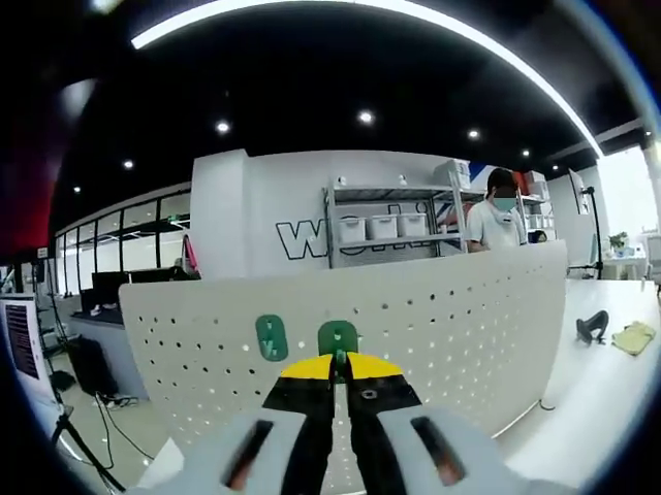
Operator: Depth order question: does the green hook located at [338, 337] come after the pegboard located at [434, 320] going away from the camera?
Robot: No
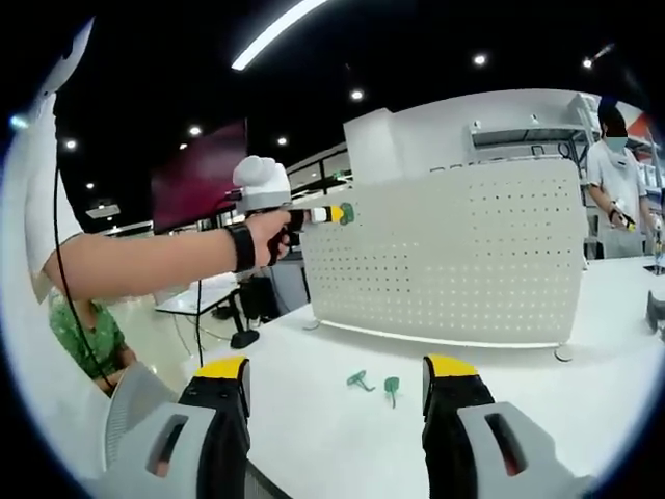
Operator: Depth order question: does the desk located at [499, 359] come after point [333, 190] going away from the camera?
Robot: No
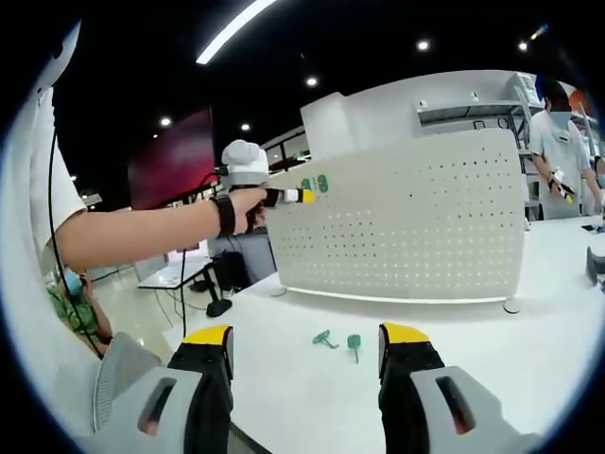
Operator: Depth order question: does point [309, 136] come after point [447, 260] going away from the camera?
Robot: Yes
